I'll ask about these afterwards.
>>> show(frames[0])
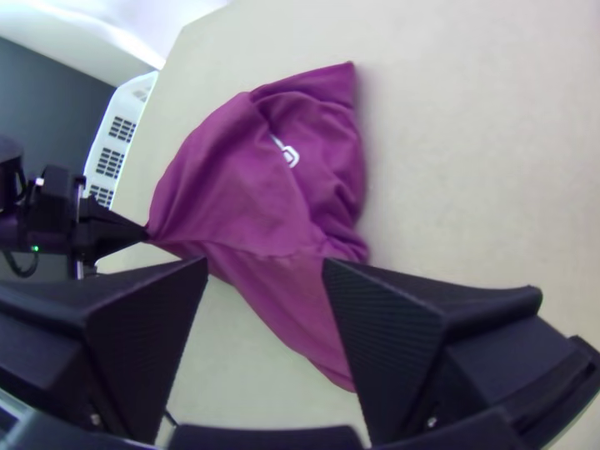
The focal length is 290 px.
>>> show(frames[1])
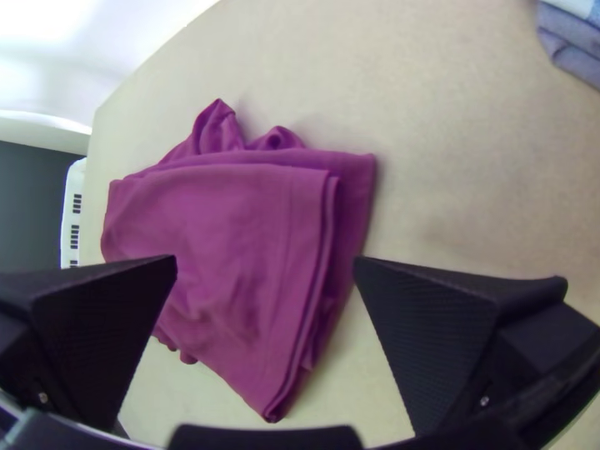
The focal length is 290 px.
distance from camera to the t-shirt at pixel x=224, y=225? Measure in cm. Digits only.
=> 16.5
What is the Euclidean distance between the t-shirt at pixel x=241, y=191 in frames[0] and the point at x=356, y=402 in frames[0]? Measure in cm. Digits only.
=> 22.5
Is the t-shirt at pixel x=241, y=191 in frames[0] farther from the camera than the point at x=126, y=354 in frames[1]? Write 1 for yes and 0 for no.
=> 1
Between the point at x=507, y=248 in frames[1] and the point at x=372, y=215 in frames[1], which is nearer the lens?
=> point at x=507, y=248 in frames[1]
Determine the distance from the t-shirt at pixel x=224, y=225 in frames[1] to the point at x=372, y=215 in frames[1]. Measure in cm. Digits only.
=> 8.4
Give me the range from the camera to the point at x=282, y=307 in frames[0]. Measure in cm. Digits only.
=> 24.0
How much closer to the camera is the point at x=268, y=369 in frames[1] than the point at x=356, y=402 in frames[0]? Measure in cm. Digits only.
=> 6.6
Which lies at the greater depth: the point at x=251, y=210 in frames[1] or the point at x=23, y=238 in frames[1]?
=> point at x=23, y=238 in frames[1]
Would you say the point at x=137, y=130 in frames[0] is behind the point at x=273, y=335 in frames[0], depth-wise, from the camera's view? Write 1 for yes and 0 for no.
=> 1
